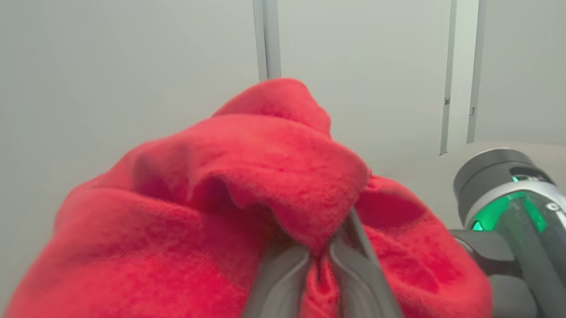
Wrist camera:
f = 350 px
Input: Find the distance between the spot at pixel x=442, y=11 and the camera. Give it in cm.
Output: 134.9 centimetres
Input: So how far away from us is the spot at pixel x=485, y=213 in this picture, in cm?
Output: 13.0 centimetres
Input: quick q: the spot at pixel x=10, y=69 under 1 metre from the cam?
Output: yes
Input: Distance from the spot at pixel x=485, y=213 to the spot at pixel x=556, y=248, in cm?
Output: 2.7 centimetres
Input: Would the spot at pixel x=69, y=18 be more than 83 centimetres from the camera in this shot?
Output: no
